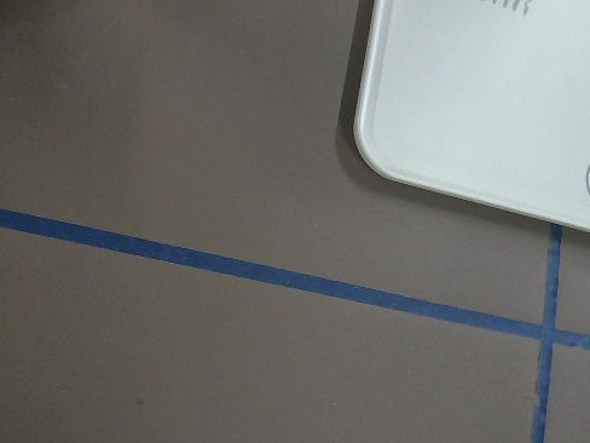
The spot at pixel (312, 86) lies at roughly 14.1 in from the camera.
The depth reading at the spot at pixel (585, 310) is 15.5 in.
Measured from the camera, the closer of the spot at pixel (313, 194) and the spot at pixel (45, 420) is the spot at pixel (45, 420).
